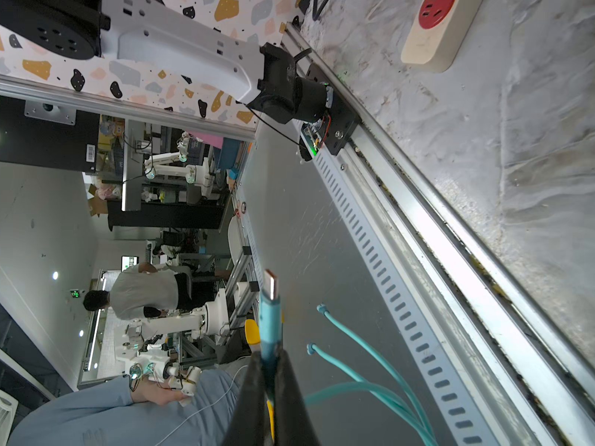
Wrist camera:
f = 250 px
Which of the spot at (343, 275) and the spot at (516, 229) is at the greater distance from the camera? spot at (343, 275)
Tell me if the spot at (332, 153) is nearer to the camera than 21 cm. No
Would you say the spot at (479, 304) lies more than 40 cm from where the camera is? No
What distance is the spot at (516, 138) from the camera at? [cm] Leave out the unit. 23.2
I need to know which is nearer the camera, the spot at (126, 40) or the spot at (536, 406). spot at (536, 406)
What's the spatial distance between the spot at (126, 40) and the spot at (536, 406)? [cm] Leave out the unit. 49.8
